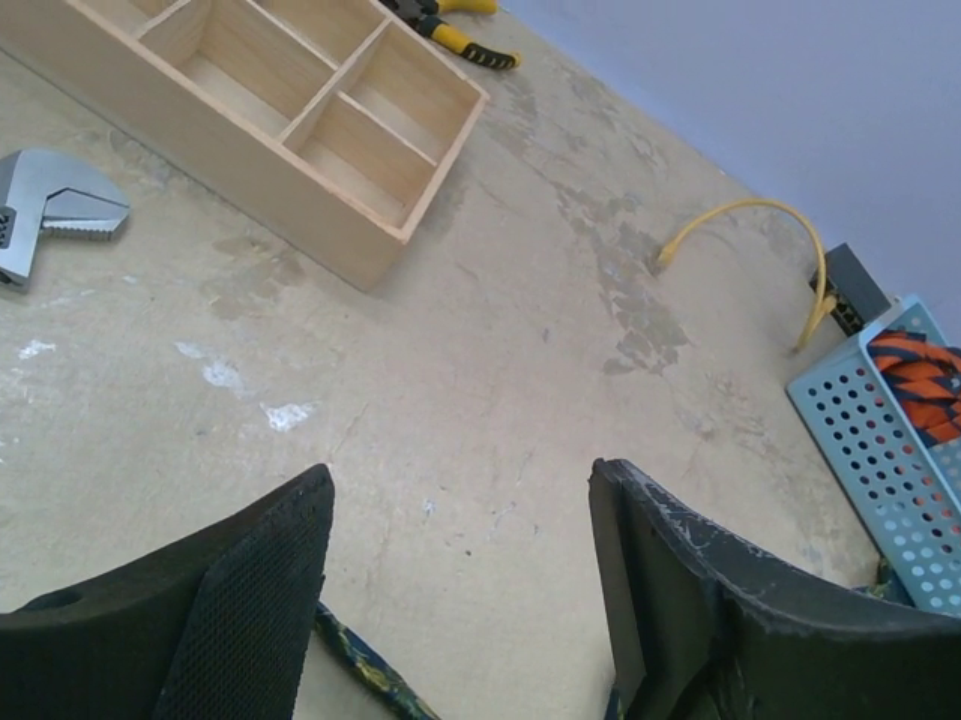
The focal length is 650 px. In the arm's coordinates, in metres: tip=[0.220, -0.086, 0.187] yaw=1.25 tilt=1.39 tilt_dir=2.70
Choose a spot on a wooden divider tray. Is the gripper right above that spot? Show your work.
Wooden divider tray: pixel (308, 78)
Spot straight below the gripper: (255, 597)
Offset right in the image: about -0.034 m, after correcting for the viewing angle (in raw pixels, the point is right of the landing spot)
Offset up in the image: about 0.270 m
Image right, in the arm's axes = (cos(yaw), sin(yaw)) = (cos(1.25), sin(1.25)) = (0.315, 0.949)
Image up, in the arm's axes = (-sin(yaw), cos(yaw)) = (-0.949, 0.315)
Move = offset right * image right + offset up * image up = -0.034 * (0.315, 0.949) + 0.270 * (-0.949, 0.315) = (-0.267, 0.053) m
New position = tip + move = (0.220, -0.086) + (-0.267, 0.053) = (-0.047, -0.033) m
Length of the move = sqrt((-0.267)^2 + 0.053^2) = 0.272 m
Lined up (within 0.02 m)? 0.272 >= 0.02, so no
